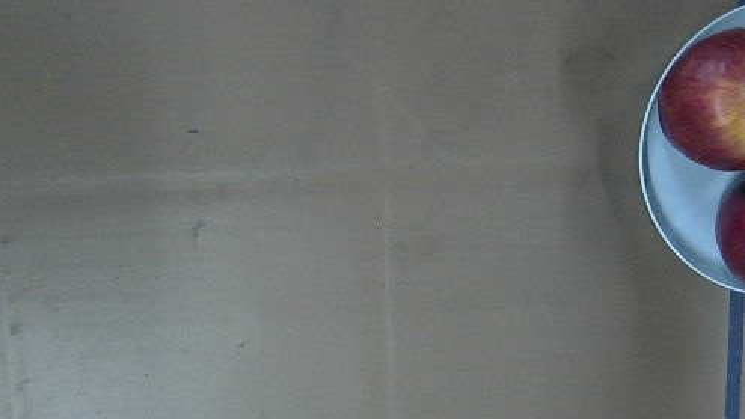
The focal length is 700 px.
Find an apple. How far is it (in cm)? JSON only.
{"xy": [739, 95], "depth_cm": 37.2}
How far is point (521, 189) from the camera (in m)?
0.450
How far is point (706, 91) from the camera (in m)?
0.377
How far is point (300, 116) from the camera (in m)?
0.442
